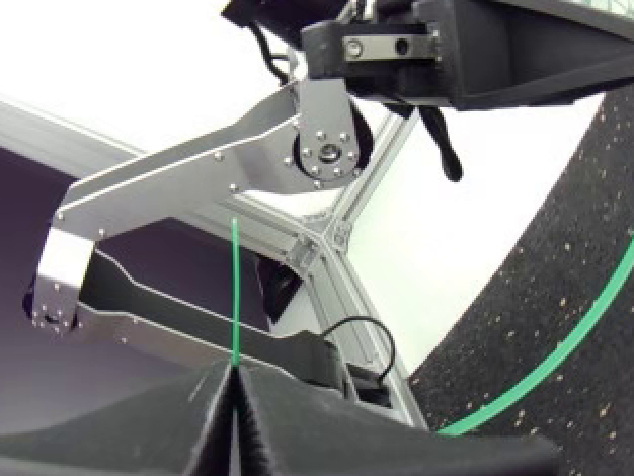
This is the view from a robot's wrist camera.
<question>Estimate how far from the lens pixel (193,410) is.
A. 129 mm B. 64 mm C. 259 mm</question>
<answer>B</answer>
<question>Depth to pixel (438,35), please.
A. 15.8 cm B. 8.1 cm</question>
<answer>A</answer>
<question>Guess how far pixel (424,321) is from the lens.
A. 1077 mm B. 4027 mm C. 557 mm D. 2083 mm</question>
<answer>C</answer>
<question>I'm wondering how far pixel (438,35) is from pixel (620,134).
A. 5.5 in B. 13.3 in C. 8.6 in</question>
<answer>B</answer>
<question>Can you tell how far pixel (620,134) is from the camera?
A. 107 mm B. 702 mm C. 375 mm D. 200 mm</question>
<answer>C</answer>
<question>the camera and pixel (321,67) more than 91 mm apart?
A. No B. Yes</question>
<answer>B</answer>
